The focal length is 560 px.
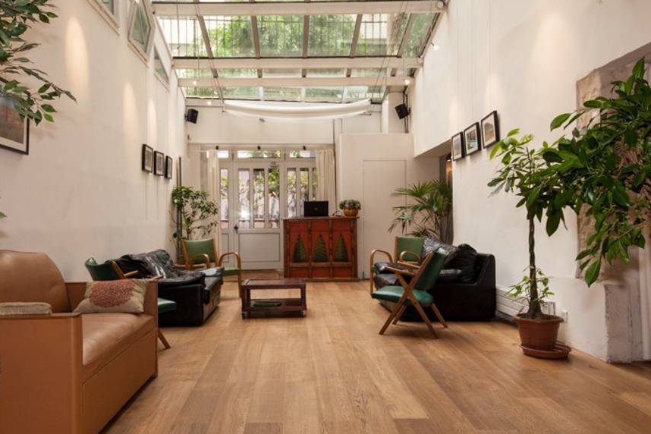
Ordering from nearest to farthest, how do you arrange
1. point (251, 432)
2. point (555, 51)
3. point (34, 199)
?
point (251, 432) < point (34, 199) < point (555, 51)

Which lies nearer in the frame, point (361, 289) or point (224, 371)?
point (224, 371)

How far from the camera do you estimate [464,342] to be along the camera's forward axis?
17.5 feet

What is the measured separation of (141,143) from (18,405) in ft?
18.1

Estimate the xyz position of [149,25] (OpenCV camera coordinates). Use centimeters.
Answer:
(-255, -276, 788)

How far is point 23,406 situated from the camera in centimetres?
251

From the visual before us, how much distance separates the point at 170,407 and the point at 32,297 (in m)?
1.12

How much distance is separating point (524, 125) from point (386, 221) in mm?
5171

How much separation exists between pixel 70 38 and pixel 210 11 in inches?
142

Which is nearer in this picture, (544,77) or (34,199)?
(34,199)

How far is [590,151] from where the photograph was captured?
1.82 m

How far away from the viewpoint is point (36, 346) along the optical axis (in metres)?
2.50

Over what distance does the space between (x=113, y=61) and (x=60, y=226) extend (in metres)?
2.36

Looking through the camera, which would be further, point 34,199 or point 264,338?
point 264,338

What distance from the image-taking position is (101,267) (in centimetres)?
478

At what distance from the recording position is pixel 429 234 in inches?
390

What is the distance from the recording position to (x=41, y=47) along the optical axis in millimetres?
4125

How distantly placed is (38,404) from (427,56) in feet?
28.5

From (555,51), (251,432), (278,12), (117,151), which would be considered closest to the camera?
(251,432)

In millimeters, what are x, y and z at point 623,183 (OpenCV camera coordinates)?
(907, -103, 1794)

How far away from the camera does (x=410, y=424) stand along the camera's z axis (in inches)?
124

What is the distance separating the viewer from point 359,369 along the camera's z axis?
170 inches

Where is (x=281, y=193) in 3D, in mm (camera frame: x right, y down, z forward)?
(-997, -517, 12342)
